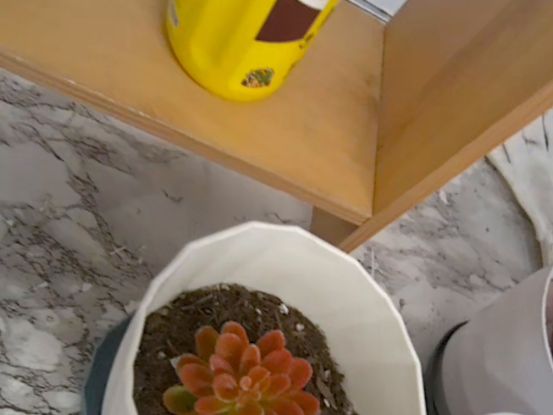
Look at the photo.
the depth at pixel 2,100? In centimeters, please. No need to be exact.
35 cm
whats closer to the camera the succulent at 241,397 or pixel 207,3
the succulent at 241,397
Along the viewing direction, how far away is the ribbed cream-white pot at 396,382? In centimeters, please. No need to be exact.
26 cm
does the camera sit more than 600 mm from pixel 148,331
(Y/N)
N
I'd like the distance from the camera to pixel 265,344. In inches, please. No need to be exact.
10 in
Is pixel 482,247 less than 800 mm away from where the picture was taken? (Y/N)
Y
